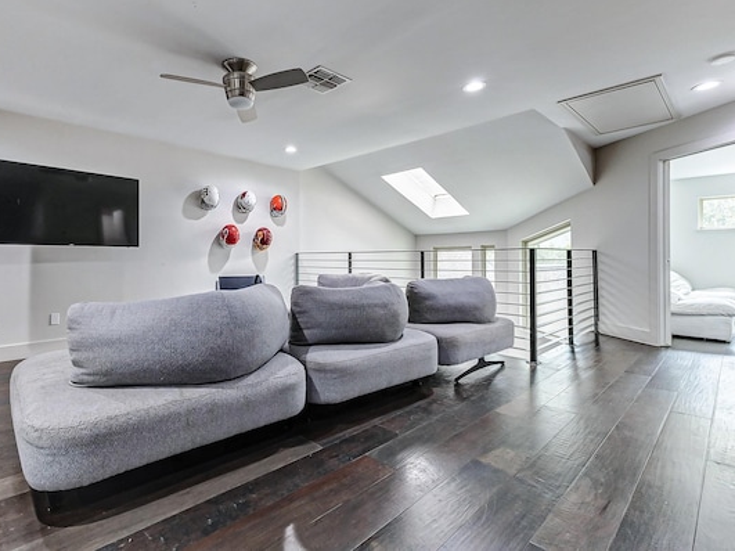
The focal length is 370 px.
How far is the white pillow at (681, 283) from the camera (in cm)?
502.5
